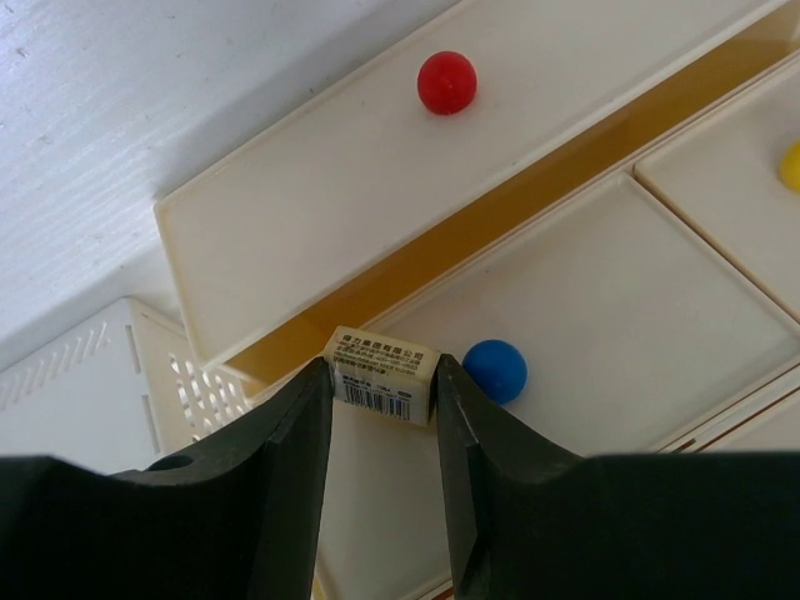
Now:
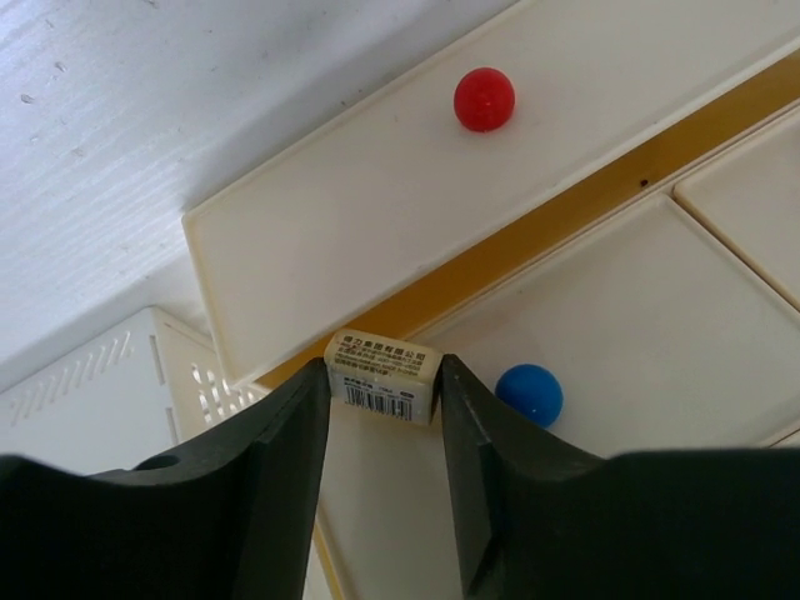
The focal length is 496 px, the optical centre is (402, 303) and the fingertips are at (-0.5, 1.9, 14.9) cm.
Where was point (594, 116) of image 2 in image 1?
[553, 97]
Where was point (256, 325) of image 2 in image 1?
[227, 308]
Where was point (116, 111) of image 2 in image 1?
[83, 98]
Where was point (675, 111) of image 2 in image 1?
[630, 90]
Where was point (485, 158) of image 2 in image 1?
[449, 139]
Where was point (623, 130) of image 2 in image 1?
[580, 109]
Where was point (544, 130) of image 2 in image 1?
[505, 111]
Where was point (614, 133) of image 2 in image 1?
[571, 112]
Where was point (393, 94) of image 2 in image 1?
[360, 80]
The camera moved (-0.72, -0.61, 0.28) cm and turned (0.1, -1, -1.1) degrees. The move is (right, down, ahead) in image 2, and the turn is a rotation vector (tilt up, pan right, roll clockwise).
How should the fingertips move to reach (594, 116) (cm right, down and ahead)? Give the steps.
In image 1: (553, 97)
Lens distortion: small
Corrected for the turn = (553, 97) rotated by (-0.1, 1, 1.1) degrees = (566, 100)
Parallax in x = 566 - 594 = -28 px
Pixels from centre = 566 - 402 = 164 px
Depth = (focal length * move right - pixels from centre * move ahead) / parallax = (496 * (-0.72) - 164 * 0.28) / (-28) = (-357.12 - 45.92) / (-28) = -403.04 / (-28) = 14.4 cm
Right of the camera = (x - centre x) * depth / focal length = (594 - 402) * 14.4 / 496 = 5.6 cm
Down from the camera = (y - centre y) * depth / focal length = (116 - 303) * 14.4 / 496 = -5.4 cm
Offset = (right, down, depth) - fingertips = (5.6, -5.4, 14.4) - (-0.5, 1.9, 14.9) = (6.1, -7.3, -0.5) cm
Between the fingers? no
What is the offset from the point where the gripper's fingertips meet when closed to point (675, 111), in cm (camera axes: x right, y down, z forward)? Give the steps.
In image 1: (630, 90)
Lens distortion: small
Corrected for the turn = (630, 90) rotated by (-0.1, 1, 1.1) degrees = (644, 94)
Parallax in x = 644 - 675 = -31 px
Pixels from centre = 644 - 402 = 242 px
Depth = (focal length * move right - pixels from centre * move ahead) / parallax = (496 * (-0.72) - 242 * 0.28) / (-31) = (-357.12 - 67.76) / (-31) = -424.88 / (-31) = 13.7 cm
Right of the camera: about 7.7 cm
Down from the camera: about -5.4 cm
Offset = (right, down, depth) - fingertips = (7.7, -5.4, 13.7) - (-0.5, 1.9, 14.9) = (8.2, -7.3, -1.2) cm
Between the fingers? no
